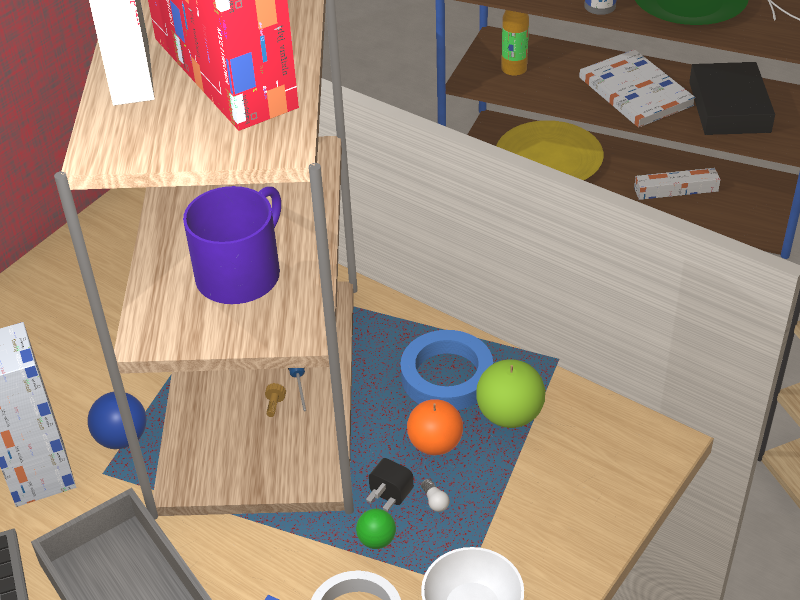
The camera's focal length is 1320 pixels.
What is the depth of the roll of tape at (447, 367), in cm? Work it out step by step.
Real span ≈ 9.8 cm
Endpoints: (401, 361), (481, 373)
Span in pixels = √((481 - 401)² + (373 - 361)²) = 81 px
Distance from the camera = focal length × real span / span in pixels = 1320 × 9.8 / 81 = 159.7 cm
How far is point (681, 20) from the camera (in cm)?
272.7
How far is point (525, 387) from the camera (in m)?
1.487
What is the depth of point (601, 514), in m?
1.441
